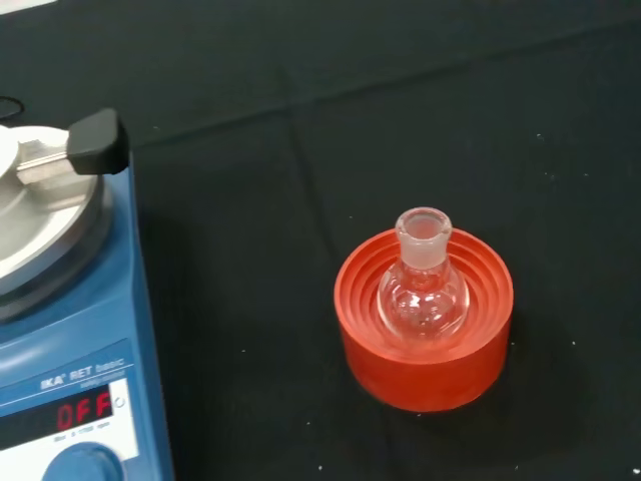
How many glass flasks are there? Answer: Just one.
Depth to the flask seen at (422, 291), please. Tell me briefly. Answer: About 316 millimetres.
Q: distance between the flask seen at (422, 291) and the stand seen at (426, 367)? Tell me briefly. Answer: roughly 40 millimetres
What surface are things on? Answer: They are on a surface covered with black cloth.
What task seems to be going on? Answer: It looks like a lab task, perhaps moving glassware between its holder and the hotplate.
